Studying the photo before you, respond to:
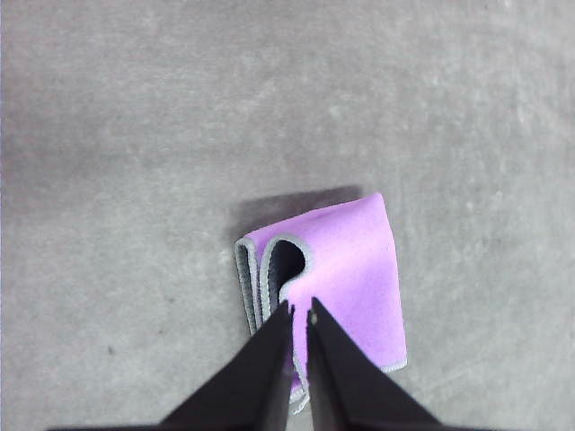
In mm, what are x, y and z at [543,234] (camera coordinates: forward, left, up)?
(460, -273, -22)

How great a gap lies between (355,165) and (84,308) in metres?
0.22

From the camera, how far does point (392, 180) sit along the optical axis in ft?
1.16

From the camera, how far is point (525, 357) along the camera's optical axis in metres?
0.43

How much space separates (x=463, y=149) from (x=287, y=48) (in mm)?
202

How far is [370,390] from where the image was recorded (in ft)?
0.26

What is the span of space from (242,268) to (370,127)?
6.46 inches

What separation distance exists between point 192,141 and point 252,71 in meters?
0.07

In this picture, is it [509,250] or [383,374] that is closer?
[383,374]

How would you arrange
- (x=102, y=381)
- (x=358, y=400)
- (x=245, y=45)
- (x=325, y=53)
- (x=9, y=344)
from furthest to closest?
1. (x=325, y=53)
2. (x=245, y=45)
3. (x=102, y=381)
4. (x=9, y=344)
5. (x=358, y=400)

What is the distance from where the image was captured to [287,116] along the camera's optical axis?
0.31 m

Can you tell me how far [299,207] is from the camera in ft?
1.01

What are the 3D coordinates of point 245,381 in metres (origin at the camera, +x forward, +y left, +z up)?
(0.080, 0.010, -0.033)

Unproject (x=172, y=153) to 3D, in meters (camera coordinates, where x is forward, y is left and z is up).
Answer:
(0.264, 0.081, 0.040)

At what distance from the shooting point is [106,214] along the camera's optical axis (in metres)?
0.24

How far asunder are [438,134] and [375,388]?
0.35 metres

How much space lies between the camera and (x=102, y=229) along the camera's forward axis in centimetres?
24.1

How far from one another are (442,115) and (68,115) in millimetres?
313

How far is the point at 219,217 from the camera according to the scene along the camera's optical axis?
276 millimetres

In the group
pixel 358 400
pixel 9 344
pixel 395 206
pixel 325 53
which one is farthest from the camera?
pixel 395 206

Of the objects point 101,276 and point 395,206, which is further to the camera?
point 395,206

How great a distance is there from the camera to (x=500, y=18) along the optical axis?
44.9 cm
